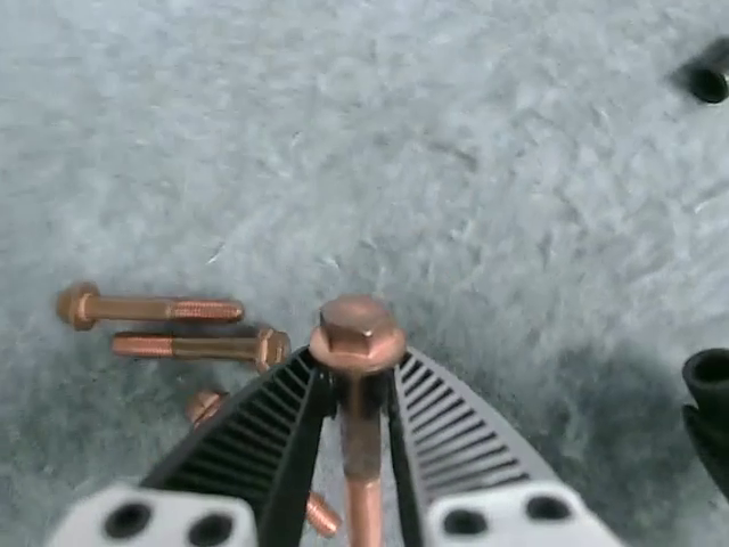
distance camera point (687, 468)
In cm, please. About 19.3 cm
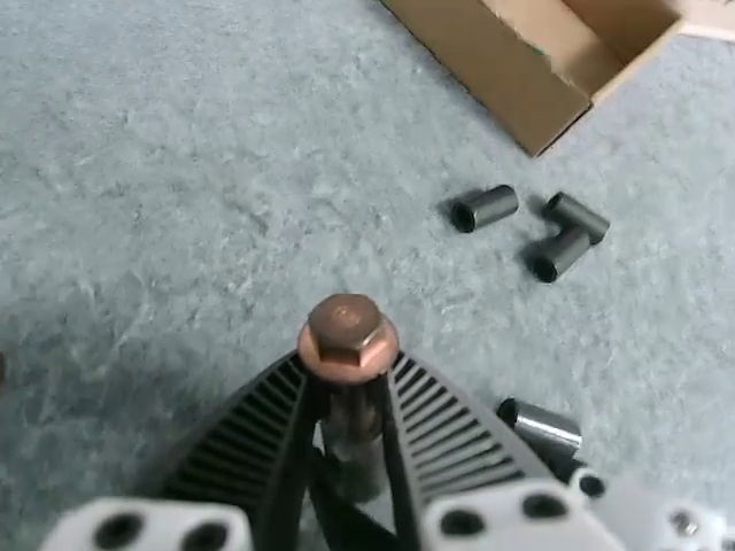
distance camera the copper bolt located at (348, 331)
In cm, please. About 11.2 cm
